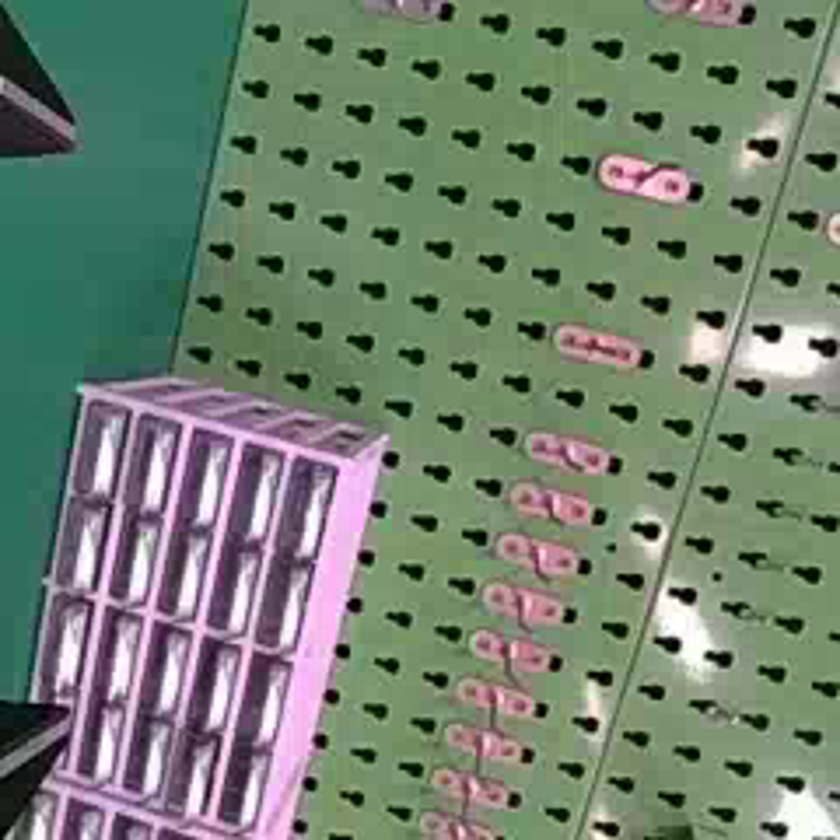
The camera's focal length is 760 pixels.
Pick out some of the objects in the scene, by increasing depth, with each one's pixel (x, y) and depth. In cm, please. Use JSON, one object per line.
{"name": "pink drawer organizer", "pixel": [201, 575], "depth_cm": 58.5}
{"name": "pink pegboard hook", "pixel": [621, 173], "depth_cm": 65.6}
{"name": "pink pegboard hook", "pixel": [575, 341], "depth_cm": 68.2}
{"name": "pink pegboard hook", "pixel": [579, 456], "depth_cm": 69.1}
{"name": "pink pegboard hook", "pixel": [530, 498], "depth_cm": 70.4}
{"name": "pink pegboard hook", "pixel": [544, 558], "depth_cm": 70.7}
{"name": "pink pegboard hook", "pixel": [530, 607], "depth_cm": 71.5}
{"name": "pink pegboard hook", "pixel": [526, 656], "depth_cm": 72.2}
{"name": "pink pegboard hook", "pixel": [481, 694], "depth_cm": 73.1}
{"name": "pink pegboard hook", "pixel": [484, 743], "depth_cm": 73.7}
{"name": "pink pegboard hook", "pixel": [484, 792], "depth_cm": 74.3}

